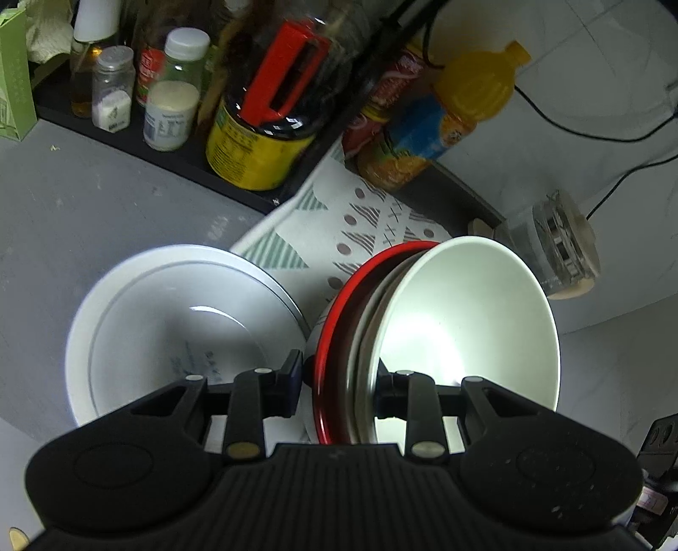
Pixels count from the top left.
| camera-to-spot at (363, 93) distance (meters) | 0.20 |
| pixel of the separate wide white bowl | (182, 326) |
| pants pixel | Can't see any pants |
| orange juice bottle pixel | (428, 127) |
| red-rimmed bowl position in the image | (335, 322) |
